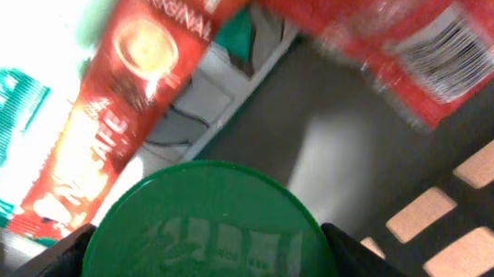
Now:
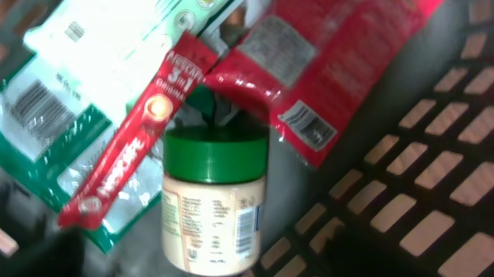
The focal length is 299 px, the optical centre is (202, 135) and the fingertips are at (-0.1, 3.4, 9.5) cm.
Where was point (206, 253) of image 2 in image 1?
out of view
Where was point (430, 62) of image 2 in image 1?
out of view
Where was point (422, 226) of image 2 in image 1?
out of view
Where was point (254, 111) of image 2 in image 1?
[332, 37]
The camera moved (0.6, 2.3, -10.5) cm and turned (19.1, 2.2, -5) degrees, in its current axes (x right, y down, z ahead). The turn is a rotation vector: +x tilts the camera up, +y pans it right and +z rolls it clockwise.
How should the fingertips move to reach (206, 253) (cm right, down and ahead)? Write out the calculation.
Same point in image 1: out of view, so can't triangulate
Estimated depth ≈ 17.0 cm
Right of the camera = (x − centre x) × depth ÷ focal length = (206 − 202) × 17.0 ÷ 299 = 0.2 cm
Down from the camera = (y − centre y) × depth ÷ focal length = (253 − 135) × 17.0 ÷ 299 = 6.7 cm
Offset = (right, down, depth) − fingertips = (0.2, 6.7, 17.0) − (-0.1, 3.4, 9.5) = (0.3, 3.3, 7.5) cm
If I closed now, would that point be between the fingertips? no
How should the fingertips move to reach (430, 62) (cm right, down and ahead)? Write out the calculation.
Same point in image 1: out of view, so can't triangulate
Estimated depth ≈ 22.2 cm
Right of the camera ≈ 17.1 cm
Down from the camera ≈ -5.5 cm
Offset = (right, down, depth) − fingertips = (17.1, -5.5, 22.2) − (-0.1, 3.4, 9.5) = (17.2, -8.9, 12.7) cm
If I closed now, would that point be between the fingertips? no
